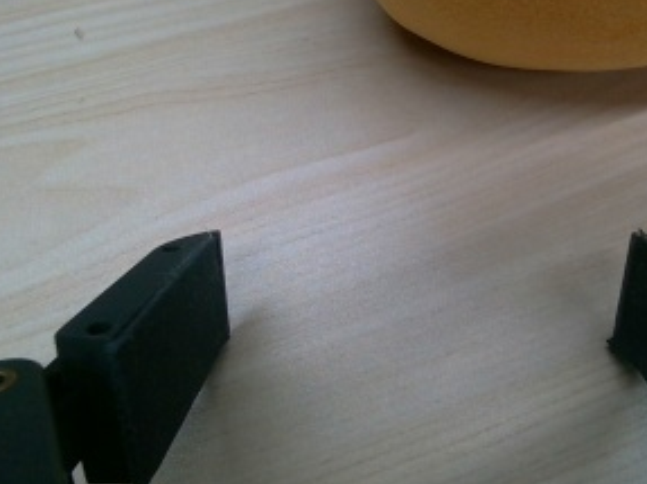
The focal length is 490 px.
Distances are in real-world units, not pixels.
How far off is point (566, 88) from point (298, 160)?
0.076m

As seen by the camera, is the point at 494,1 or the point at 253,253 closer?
the point at 494,1

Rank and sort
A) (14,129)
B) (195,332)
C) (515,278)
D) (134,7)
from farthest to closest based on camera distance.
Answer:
(134,7)
(14,129)
(515,278)
(195,332)

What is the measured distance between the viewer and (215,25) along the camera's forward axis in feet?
0.509

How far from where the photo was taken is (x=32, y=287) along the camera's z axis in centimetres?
11.9

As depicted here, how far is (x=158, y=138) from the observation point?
0.445ft

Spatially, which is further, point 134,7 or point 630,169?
point 134,7

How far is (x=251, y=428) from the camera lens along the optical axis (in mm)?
98

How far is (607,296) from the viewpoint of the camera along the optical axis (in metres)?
0.100

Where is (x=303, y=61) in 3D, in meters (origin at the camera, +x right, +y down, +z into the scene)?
(-0.006, -0.053, 0.144)

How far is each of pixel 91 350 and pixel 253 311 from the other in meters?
0.048

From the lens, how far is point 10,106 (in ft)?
0.485

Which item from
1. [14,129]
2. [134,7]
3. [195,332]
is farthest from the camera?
[134,7]

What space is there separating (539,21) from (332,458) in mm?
94

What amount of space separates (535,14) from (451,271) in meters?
0.055

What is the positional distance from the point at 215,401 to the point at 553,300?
2.89 inches

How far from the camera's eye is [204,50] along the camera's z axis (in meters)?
0.150

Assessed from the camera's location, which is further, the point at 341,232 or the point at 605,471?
the point at 341,232

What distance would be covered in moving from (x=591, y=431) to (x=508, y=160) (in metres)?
0.065

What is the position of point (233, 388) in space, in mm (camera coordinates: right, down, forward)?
(-18, 30, 102)

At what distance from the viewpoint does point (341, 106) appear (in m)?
0.133

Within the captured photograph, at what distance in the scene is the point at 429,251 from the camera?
11.0 cm

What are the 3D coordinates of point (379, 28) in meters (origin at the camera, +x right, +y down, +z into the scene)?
(0.017, -0.065, 0.147)
